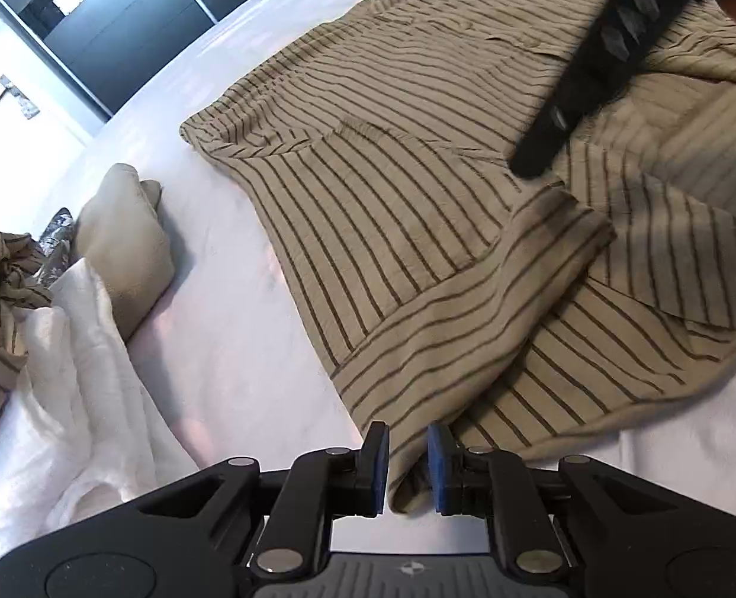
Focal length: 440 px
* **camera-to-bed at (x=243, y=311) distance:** 32.0 cm.
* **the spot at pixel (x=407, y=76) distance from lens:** 38.2 cm.
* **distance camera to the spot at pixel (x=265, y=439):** 25.3 cm.
